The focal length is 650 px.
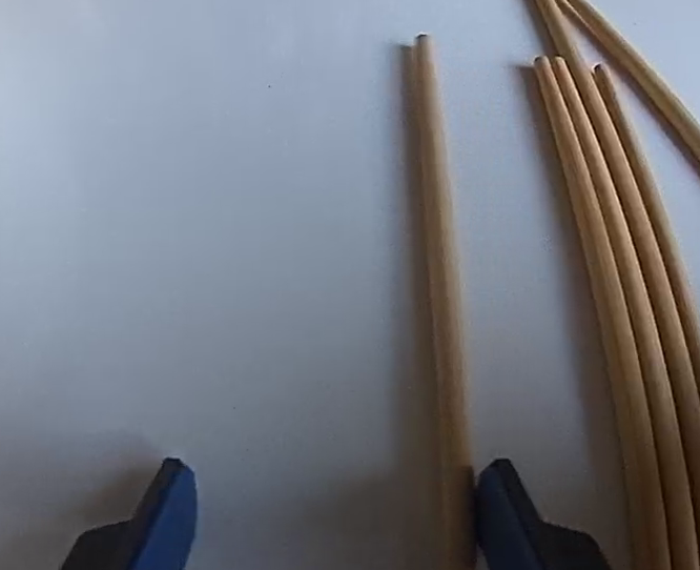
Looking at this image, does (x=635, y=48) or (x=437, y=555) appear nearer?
(x=437, y=555)

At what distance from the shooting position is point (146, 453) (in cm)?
12.6

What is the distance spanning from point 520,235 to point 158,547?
10.8 centimetres

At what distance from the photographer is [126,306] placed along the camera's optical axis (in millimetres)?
141

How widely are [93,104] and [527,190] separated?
0.401 ft

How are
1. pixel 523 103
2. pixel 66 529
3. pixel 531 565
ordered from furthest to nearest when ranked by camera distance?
pixel 523 103 → pixel 66 529 → pixel 531 565

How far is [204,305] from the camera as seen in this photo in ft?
0.465

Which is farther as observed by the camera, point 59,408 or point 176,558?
point 59,408

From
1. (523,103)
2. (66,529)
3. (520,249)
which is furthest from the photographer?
(523,103)

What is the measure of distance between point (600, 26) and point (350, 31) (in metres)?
0.082

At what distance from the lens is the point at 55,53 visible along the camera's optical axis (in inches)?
7.09

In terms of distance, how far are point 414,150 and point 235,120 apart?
0.048 m

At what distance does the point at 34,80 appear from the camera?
6.87 inches

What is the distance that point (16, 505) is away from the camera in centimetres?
11.9

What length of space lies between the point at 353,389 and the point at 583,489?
2.13 inches

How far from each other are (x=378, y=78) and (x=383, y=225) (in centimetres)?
4.9

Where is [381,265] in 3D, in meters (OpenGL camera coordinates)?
(0.007, 0.004, -0.148)

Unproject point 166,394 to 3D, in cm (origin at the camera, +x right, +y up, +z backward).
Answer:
(-3.9, -2.3, -13.2)

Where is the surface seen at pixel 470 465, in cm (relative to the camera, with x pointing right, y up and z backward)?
(2.5, -3.7, -12.7)

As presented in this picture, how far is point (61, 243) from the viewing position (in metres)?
0.148

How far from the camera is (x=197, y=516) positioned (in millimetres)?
118

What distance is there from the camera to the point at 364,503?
0.123m

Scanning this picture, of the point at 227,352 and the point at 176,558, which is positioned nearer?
the point at 176,558
